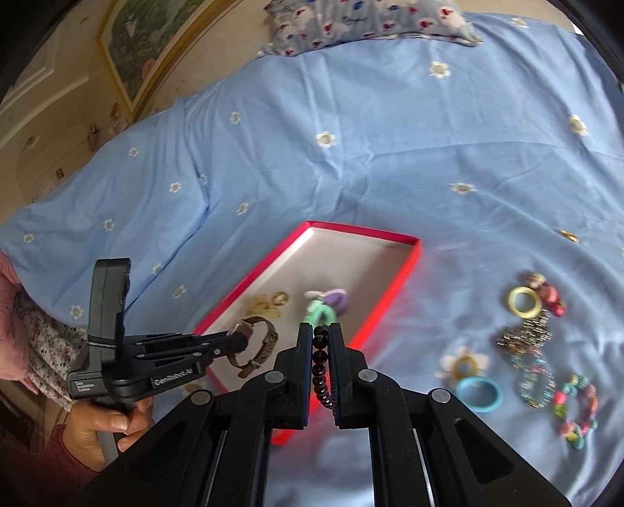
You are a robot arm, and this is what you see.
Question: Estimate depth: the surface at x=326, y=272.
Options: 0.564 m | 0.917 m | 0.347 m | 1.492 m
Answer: 0.347 m

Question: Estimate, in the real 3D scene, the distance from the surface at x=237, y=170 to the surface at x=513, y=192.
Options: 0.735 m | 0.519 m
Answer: 0.735 m

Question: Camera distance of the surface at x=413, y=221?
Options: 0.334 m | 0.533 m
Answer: 0.334 m

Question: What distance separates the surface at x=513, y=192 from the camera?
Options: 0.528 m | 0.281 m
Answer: 0.281 m

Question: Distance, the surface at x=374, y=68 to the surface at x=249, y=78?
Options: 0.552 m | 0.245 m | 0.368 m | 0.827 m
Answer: 0.368 m

